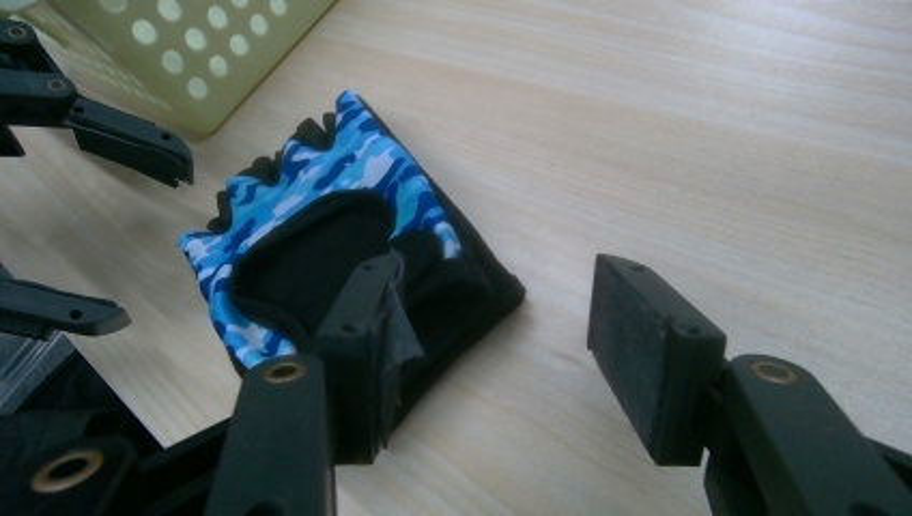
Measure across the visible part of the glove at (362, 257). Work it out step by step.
Actual span ≈ 7.7 cm
Edge pixels: (238, 366), (439, 191)
Span in the image = √((439 − 238)² + (366 − 191)²) = 267 px
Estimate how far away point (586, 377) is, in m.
0.13
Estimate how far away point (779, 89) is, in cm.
15.7
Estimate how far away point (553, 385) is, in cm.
13.6
